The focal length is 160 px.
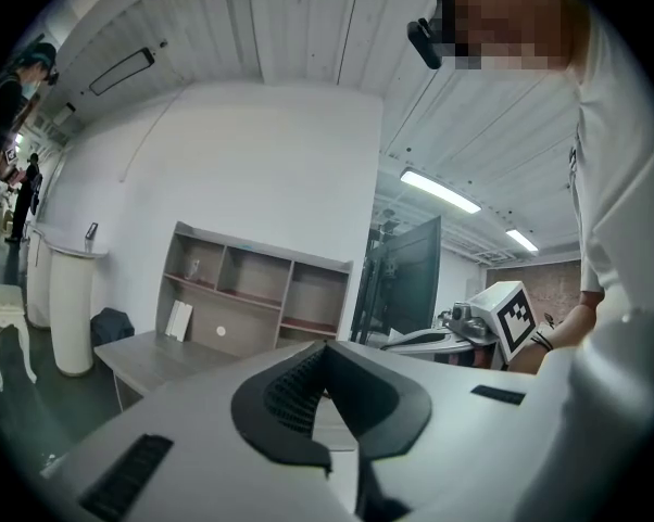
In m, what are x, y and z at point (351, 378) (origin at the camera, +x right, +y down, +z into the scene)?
(0.014, 0.065, 0.080)

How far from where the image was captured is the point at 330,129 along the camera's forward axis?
3.114ft

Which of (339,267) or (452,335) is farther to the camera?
(339,267)

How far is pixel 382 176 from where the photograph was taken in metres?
2.208

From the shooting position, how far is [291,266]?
69.0 cm

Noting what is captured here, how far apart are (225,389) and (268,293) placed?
2.601 ft

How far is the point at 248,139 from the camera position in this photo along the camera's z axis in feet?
2.859

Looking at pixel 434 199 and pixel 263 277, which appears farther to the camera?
pixel 434 199

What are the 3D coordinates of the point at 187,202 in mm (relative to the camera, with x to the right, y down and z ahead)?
(-852, -356, 782)

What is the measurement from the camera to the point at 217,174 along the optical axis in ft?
2.703

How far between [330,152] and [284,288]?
34.37 inches

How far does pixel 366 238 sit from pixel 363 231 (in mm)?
41

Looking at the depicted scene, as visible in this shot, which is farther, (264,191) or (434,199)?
(434,199)

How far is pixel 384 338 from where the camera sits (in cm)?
322.6

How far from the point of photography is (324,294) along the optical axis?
2.722ft

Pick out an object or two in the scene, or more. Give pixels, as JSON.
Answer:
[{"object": "desk", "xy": [154, 354]}]

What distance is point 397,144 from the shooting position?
1.625 metres

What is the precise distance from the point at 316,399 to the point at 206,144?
1.434 meters
